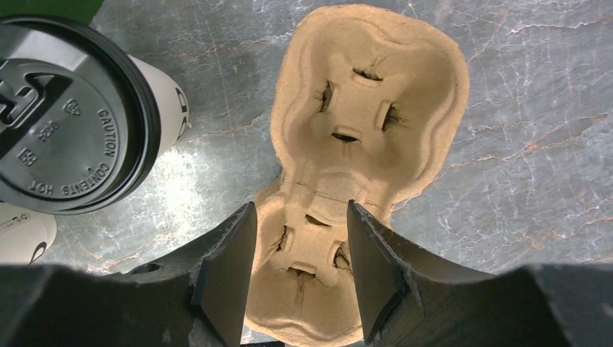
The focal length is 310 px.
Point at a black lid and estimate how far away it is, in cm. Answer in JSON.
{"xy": [79, 117], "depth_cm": 13.3}
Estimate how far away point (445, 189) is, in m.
0.281
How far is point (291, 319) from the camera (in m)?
0.212
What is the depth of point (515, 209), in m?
0.291
